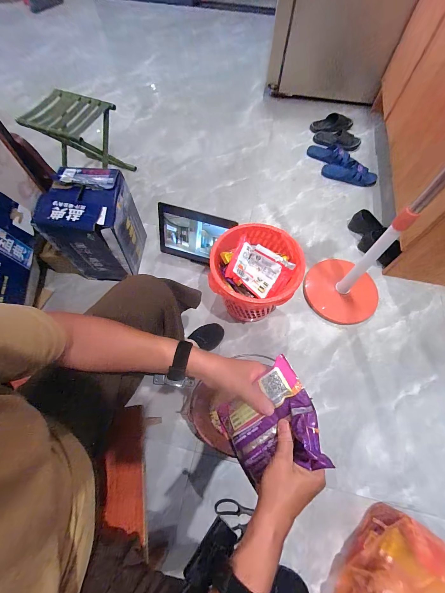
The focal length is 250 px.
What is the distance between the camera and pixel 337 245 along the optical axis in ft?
3.645

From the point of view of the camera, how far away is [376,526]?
0.650 metres

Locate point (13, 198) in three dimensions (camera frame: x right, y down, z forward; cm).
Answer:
(-69.7, -32.6, 84.1)

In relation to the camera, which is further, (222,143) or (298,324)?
(222,143)

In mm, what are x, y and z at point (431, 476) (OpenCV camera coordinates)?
(612, 528, 738)

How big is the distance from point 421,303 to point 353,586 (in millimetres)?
908

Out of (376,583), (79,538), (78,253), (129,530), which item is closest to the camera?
(79,538)

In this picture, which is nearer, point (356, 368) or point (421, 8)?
point (356, 368)

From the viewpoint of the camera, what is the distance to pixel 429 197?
58.5 cm

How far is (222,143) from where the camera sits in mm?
1707

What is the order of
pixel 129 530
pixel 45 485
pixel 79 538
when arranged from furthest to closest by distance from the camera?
pixel 129 530 → pixel 79 538 → pixel 45 485

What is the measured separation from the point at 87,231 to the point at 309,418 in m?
0.731

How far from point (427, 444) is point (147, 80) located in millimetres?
2441

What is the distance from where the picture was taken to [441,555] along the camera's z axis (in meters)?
0.556

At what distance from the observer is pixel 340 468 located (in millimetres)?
757

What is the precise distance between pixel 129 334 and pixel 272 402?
9.17 inches

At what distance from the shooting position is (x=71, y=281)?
106.9 centimetres

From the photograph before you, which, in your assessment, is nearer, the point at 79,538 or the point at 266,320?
the point at 79,538

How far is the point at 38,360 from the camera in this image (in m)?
0.312

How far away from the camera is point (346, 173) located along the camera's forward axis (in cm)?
131.0

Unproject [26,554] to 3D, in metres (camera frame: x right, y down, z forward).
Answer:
(-0.170, 0.223, 0.217)

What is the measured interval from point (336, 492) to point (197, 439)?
43.2 cm

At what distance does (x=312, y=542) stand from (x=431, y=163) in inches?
52.98
